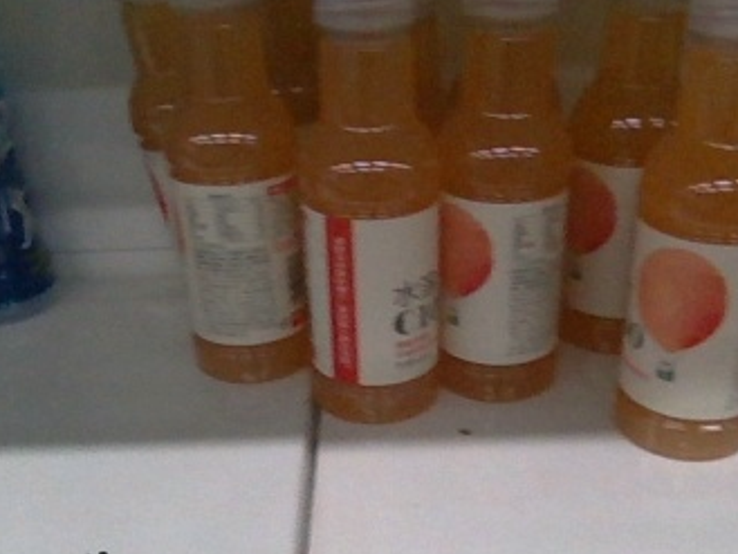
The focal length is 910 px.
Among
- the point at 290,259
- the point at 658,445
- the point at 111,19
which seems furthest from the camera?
the point at 111,19

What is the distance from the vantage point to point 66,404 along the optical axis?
451mm

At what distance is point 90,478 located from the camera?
0.393 metres

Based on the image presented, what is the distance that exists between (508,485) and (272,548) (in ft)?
0.350

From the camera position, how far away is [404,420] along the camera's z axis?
43.0cm

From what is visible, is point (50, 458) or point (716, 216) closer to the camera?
point (716, 216)

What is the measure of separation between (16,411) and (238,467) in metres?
0.128

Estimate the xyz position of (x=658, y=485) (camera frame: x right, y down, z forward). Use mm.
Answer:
(125, 90, 378)

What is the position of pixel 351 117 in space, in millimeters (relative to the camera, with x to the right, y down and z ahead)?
(-7, -65, 387)

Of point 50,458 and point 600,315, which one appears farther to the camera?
point 600,315

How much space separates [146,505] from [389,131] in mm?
187

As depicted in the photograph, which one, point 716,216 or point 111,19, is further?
point 111,19

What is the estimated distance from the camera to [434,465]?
1.306ft

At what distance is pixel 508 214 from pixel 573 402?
105 millimetres

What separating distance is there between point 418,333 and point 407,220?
54mm

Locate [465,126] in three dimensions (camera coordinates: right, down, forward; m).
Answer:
(0.043, -0.065, 0.406)

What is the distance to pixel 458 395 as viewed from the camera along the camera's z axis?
1.468 ft

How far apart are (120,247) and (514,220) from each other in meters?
0.286

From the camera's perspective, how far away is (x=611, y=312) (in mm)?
467

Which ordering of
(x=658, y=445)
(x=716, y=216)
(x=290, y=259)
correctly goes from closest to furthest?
(x=716, y=216) < (x=658, y=445) < (x=290, y=259)

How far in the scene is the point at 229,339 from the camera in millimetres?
451

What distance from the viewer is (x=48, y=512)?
0.372 metres

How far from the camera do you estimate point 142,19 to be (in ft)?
1.545
